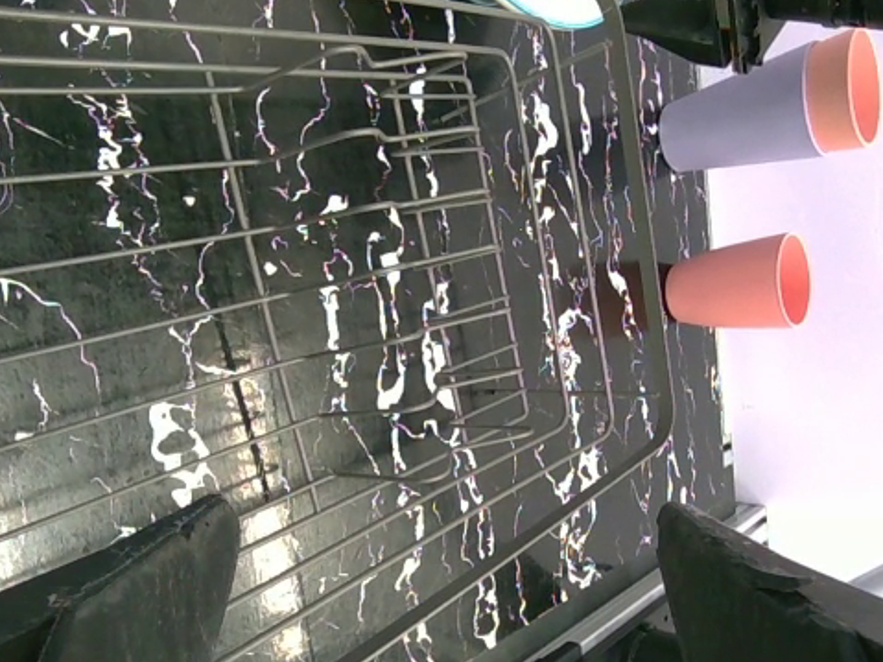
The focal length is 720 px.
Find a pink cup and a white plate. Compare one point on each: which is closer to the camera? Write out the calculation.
Pink cup: at (749, 283), depth ≈ 58.0 cm
White plate: at (528, 0), depth ≈ 38.9 cm
Depths: 38.9 < 58.0
Closer: white plate
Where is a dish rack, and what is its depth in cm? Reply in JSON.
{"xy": [218, 253], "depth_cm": 33.5}
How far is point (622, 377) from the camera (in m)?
0.596
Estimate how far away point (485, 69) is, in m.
0.469
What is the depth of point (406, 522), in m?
0.426
